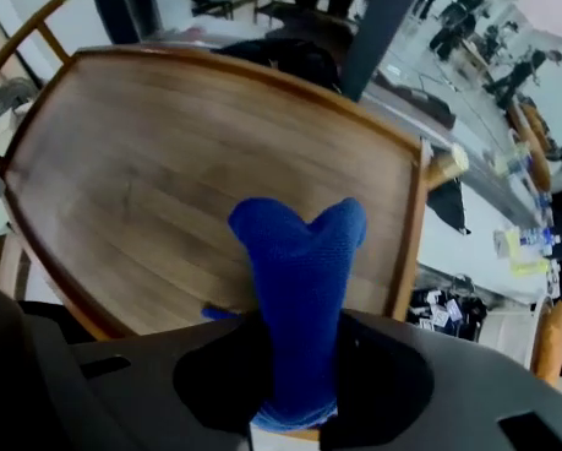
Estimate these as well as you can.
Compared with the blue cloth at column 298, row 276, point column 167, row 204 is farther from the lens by 2.9 in.
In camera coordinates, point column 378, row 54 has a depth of 11.0 in.
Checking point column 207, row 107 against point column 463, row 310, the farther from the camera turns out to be point column 463, row 310.
